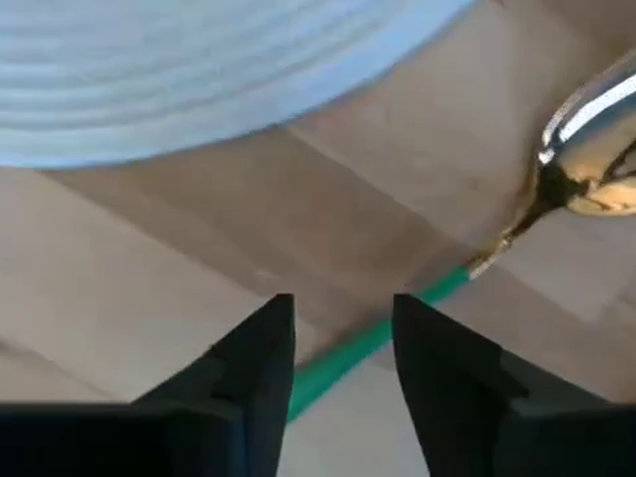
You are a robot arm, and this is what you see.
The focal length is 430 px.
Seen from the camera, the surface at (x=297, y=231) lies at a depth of 12 centimetres.
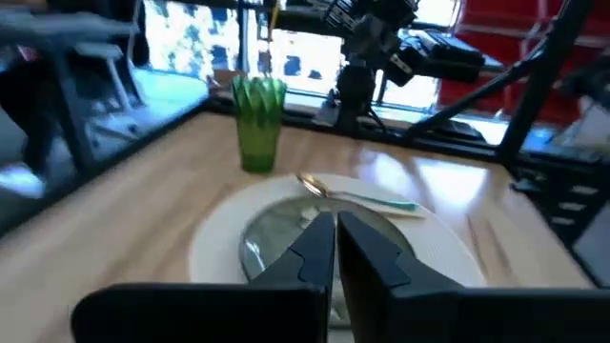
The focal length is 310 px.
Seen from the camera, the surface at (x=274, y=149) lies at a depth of 55 centimetres.
